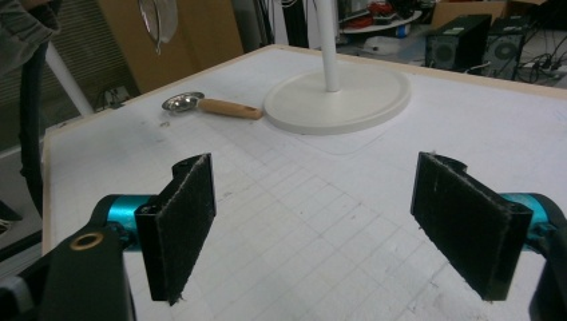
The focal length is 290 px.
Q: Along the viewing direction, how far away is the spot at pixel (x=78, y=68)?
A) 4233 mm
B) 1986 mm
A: B
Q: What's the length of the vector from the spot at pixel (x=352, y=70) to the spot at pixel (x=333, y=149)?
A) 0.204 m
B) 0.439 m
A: A
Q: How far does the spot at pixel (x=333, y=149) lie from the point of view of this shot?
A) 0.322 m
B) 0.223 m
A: A
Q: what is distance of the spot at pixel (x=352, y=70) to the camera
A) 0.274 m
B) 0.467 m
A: B
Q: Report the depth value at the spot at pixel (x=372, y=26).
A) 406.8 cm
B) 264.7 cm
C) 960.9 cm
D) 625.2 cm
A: B
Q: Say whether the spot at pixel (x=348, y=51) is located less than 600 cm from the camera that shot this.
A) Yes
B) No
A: A
